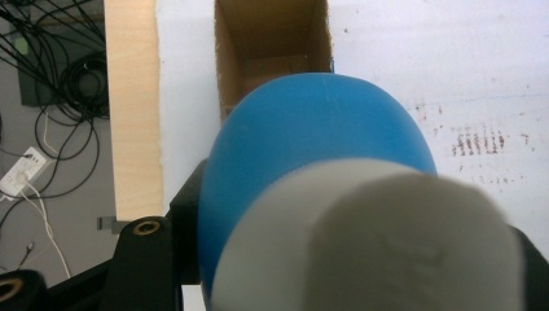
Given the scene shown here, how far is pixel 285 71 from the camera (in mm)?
398

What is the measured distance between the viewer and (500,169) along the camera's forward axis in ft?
1.281

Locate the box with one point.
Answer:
(272,44)

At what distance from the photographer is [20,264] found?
1116 mm

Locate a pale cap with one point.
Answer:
(369, 239)

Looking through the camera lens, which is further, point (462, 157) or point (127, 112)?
point (127, 112)

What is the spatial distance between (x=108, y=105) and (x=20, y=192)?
0.512 metres

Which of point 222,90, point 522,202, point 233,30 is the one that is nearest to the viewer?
point 222,90

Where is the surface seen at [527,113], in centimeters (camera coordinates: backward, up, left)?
(-39.0, 6.0, -35.3)

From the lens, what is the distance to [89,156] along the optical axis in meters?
1.097

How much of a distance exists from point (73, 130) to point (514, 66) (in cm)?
133.8

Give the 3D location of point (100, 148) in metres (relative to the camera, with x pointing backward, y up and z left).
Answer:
(-1.094, 0.030, 0.683)

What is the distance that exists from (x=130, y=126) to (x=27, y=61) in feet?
3.257

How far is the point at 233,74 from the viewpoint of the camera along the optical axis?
0.326 meters

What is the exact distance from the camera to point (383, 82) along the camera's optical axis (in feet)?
1.306

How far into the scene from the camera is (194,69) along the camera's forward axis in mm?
413

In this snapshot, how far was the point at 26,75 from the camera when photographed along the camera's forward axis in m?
1.073

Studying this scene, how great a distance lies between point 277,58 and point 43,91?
3.686ft

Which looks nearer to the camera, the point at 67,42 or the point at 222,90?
the point at 222,90
